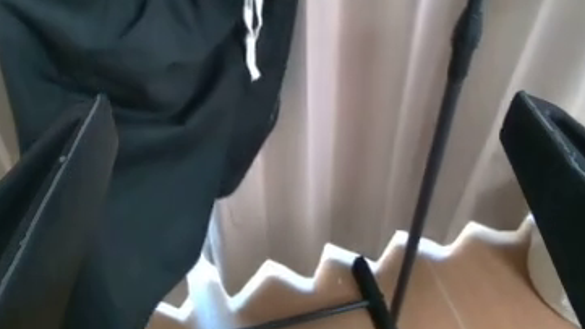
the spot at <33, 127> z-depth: 40.0cm
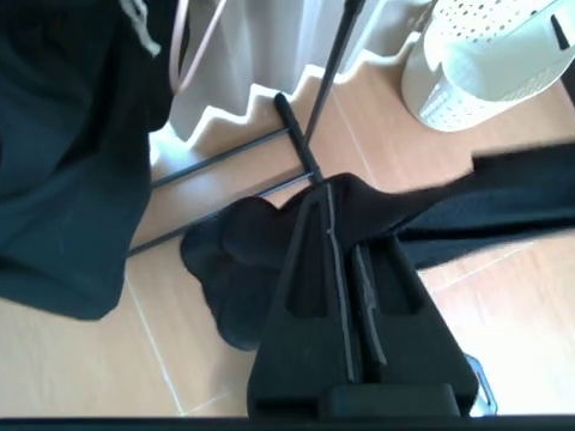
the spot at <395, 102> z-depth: 131.7cm
